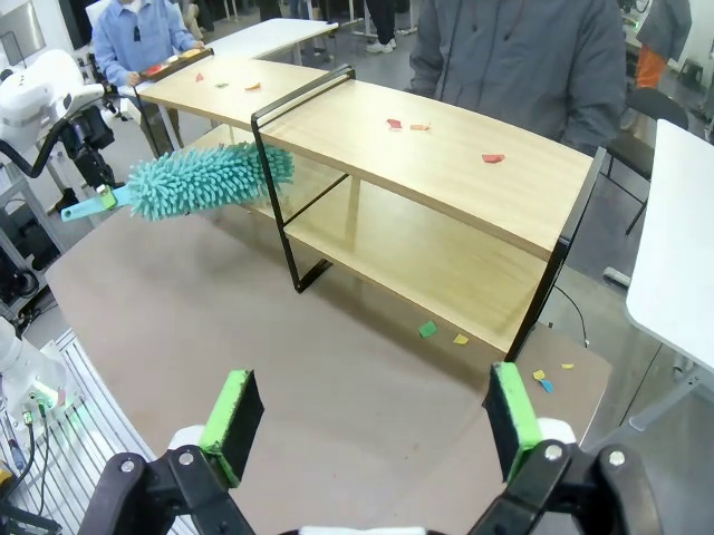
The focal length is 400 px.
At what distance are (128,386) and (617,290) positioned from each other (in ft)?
5.98

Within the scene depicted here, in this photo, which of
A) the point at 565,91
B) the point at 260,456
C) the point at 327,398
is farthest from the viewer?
the point at 565,91

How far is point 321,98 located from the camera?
0.55 metres

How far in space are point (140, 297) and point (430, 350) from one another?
59.8 centimetres

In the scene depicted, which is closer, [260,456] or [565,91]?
[260,456]

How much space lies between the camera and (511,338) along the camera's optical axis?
471mm

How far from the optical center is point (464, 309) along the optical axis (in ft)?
1.67

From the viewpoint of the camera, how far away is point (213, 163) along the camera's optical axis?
0.60 meters

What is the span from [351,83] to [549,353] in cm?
54.9

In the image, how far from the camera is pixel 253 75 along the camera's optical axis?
0.64 meters

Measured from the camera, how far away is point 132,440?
0.70 metres

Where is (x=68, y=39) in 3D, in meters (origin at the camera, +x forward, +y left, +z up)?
(3.817, 3.977, 3.244)

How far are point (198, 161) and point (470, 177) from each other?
0.43 m

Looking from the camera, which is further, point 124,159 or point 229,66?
point 124,159

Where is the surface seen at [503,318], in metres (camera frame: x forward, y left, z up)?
(0.493, -0.187, -0.055)

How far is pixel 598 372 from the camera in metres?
0.59

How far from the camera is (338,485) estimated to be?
0.52m

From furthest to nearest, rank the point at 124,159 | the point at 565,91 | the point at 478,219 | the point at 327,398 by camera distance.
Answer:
1. the point at 124,159
2. the point at 565,91
3. the point at 327,398
4. the point at 478,219

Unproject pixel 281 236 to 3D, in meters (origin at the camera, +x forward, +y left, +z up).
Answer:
(0.651, 0.125, 0.063)

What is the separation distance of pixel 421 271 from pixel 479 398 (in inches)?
8.76

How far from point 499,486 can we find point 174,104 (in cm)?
79.7

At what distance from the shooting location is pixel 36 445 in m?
0.67

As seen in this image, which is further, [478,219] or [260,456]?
[260,456]
